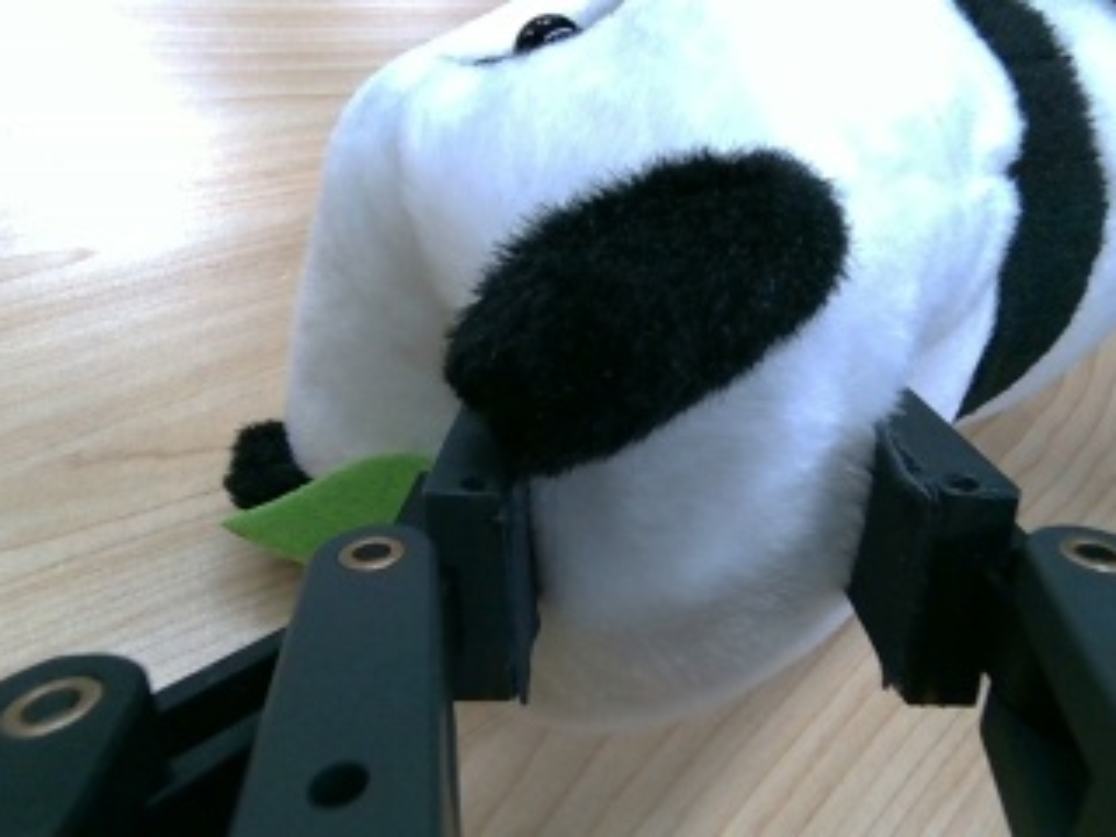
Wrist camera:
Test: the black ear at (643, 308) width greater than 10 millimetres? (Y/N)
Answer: Y
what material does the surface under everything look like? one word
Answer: wood
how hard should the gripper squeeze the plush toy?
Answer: gently, it's soft
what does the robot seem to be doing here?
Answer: it seems to be grasping a black and white stuffed animal with its gripper.
